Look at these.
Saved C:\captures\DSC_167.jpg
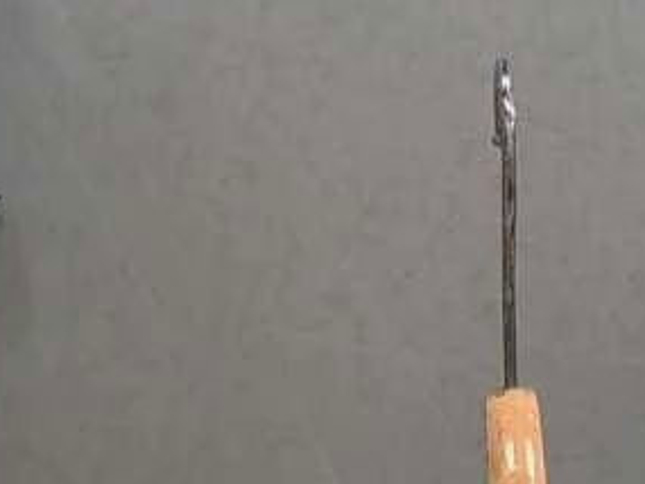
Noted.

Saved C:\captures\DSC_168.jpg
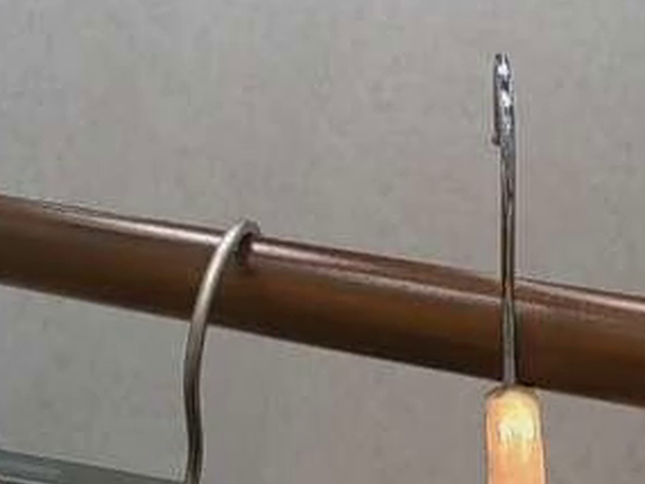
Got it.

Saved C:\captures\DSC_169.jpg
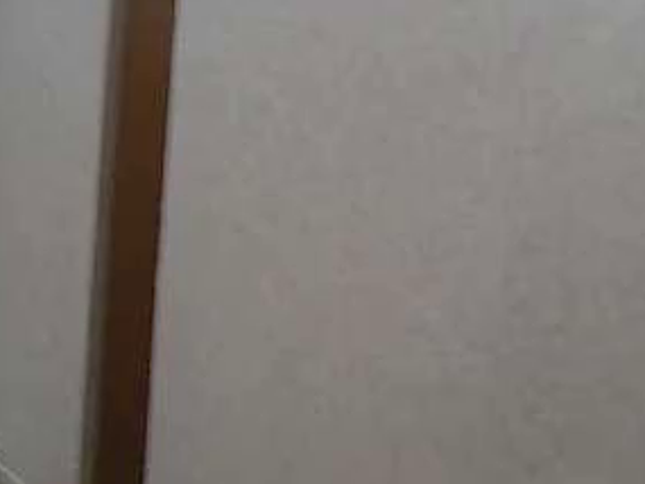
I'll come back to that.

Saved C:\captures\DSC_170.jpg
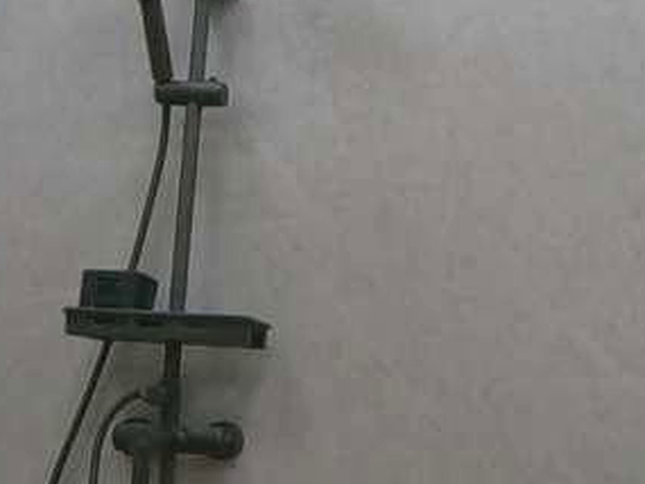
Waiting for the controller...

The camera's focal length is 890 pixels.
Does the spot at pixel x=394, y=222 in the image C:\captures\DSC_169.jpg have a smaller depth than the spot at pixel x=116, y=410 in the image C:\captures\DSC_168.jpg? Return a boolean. True
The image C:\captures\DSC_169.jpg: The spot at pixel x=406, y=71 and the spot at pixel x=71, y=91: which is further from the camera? The spot at pixel x=71, y=91
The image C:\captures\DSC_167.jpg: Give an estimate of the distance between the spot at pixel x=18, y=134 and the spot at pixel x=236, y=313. About 35 cm
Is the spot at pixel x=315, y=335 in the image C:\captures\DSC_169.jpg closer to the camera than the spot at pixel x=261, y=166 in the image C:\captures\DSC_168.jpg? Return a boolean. True
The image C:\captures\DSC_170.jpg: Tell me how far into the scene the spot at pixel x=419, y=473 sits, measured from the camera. About 128 cm
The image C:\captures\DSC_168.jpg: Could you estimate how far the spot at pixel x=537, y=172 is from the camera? About 169 cm
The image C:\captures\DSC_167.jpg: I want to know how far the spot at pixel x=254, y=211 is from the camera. About 112 cm
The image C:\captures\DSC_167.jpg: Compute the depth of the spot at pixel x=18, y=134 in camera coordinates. About 120 cm
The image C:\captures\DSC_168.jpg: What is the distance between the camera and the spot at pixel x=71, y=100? About 182 cm
